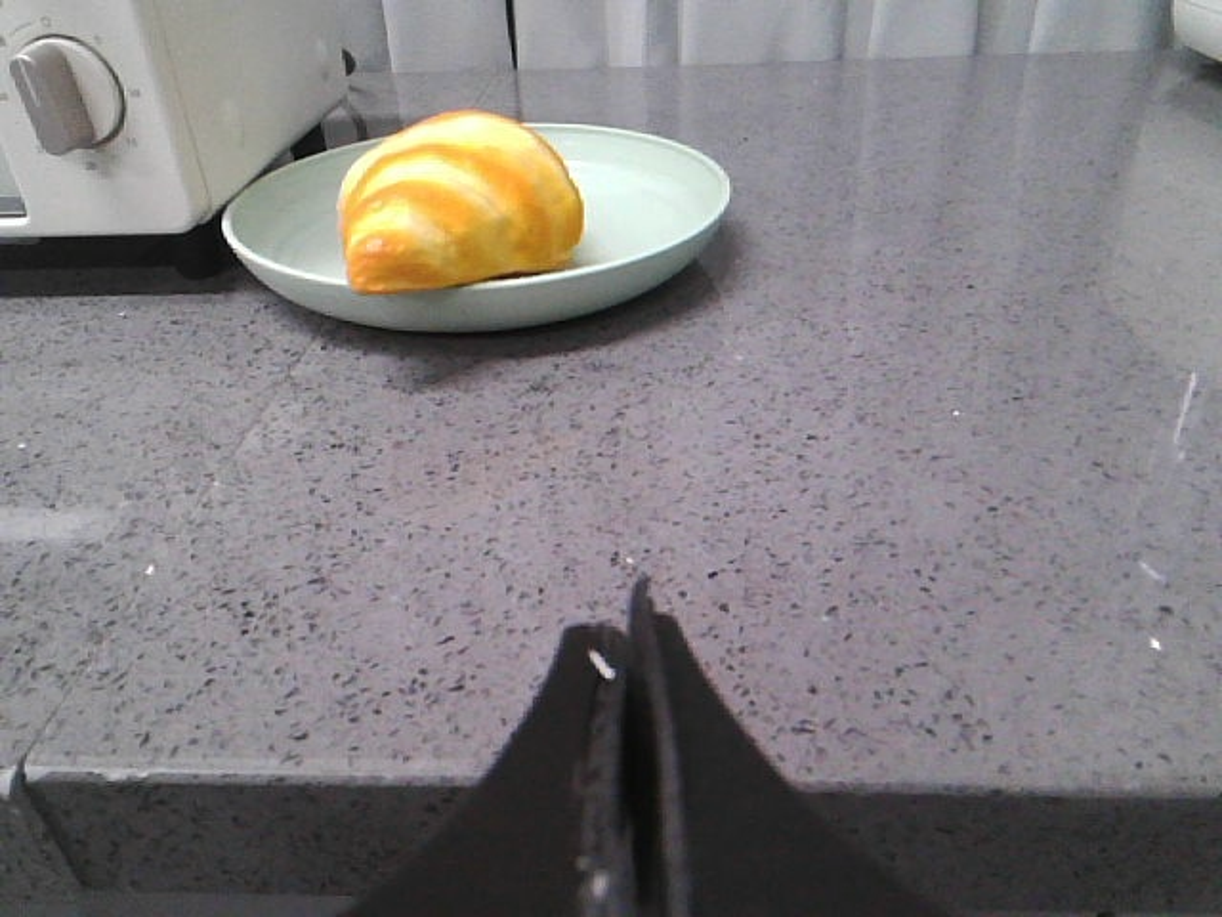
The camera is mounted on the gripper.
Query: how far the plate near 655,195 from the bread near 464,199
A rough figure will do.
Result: 15 cm
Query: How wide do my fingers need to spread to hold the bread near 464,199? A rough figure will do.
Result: 8 cm
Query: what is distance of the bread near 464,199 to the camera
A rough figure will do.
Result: 28 cm
